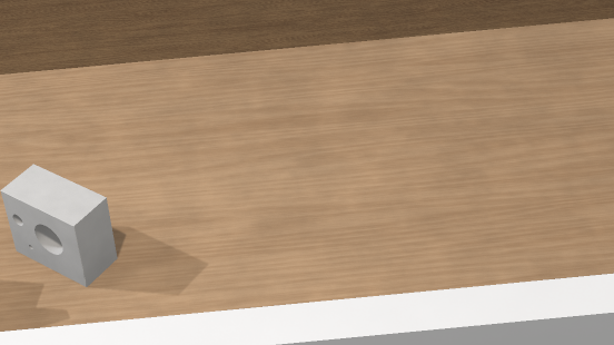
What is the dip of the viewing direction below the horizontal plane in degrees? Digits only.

40

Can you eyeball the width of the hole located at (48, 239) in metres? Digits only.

0.039

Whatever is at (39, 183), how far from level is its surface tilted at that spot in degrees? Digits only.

0

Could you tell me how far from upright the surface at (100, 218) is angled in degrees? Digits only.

0

